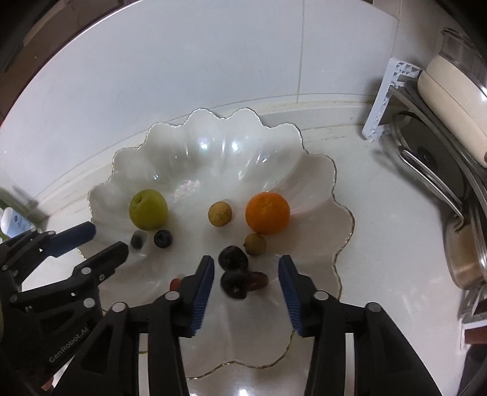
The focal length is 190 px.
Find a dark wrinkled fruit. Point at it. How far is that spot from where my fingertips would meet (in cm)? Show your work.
Where the fingertips would meet: at (247, 260), depth ≈ 12.9 cm
Dark wrinkled fruit: at (232, 257), depth ≈ 17.1 cm
Forward = object depth - fingertip depth = 17.1 - 12.9 = 4.2 cm
Right of the fingertips ≈ -1.4 cm
Down from the fingertips ≈ 0.9 cm
Total distance = sqrt(forward^2 + right^2 + down^2) = sqrt(4.2^2 + (-1.4)^2 + 0.9^2) = 4.5 cm
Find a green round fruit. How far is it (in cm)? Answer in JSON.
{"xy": [148, 209], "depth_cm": 18.4}
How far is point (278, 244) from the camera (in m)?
0.192
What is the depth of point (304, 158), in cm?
18.8
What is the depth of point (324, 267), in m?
0.139
